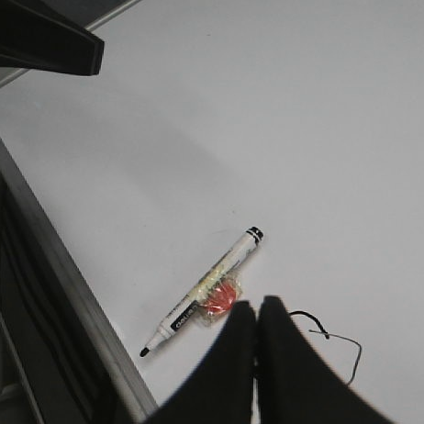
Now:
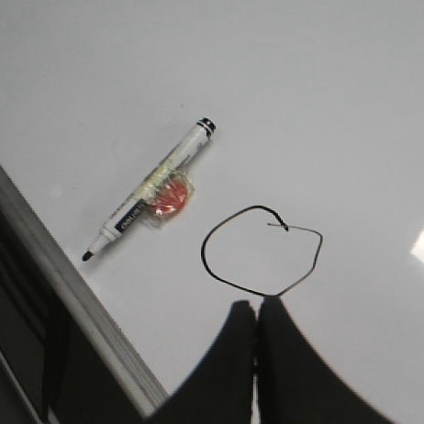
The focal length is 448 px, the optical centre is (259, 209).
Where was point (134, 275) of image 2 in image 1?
[184, 373]
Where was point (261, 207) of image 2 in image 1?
[303, 313]
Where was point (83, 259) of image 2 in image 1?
[141, 354]
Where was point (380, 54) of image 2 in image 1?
[415, 173]
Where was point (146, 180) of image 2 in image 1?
[199, 283]
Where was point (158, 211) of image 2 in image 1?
[209, 312]
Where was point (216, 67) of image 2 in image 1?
[265, 178]
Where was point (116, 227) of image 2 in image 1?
[171, 326]
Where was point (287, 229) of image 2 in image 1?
[328, 337]
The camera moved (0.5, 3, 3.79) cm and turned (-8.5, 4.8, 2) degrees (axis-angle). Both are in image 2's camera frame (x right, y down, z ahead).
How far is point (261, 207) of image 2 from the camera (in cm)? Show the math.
Match in image 1: (303, 313)
Lens distortion: small
Without the rotation = (303, 313) rotated by (8.5, -4.8, -2) degrees = (267, 244)
Shift in y = 244 - 207 = 37 px
Pixels from centre = 244 - 209 = 35 px
Depth = (focal length * move down - pixels from centre * move ahead) / shift = (448 * 3 - 35 * 3.79) / 37 = (1344 - 132.65) / 37 = 1211.35 / 37 = 32.7 cm
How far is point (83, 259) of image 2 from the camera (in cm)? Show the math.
Match in image 1: (141, 354)
Lens distortion: small
Without the rotation = (141, 354) rotated by (8.5, -4.8, -2) degrees = (109, 291)
Shift in y = 291 - 259 = 32 px
Pixels from centre = 291 - 209 = 82 px
Depth = (focal length * move down - pixels from centre * move ahead) / shift = (448 * 3 - 82 * 3.79) / 32 = (1344 - 310.78) / 32 = 1033.22 / 32 = 32.3 cm
